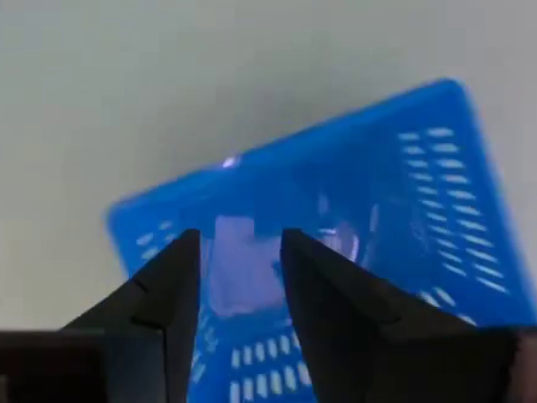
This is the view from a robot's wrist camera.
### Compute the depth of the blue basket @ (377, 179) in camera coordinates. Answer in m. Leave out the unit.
0.204

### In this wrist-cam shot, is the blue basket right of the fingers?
Yes

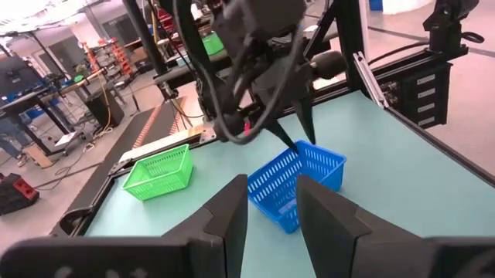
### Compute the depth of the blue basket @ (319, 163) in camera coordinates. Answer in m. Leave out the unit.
0.422

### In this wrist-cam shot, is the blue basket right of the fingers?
Yes

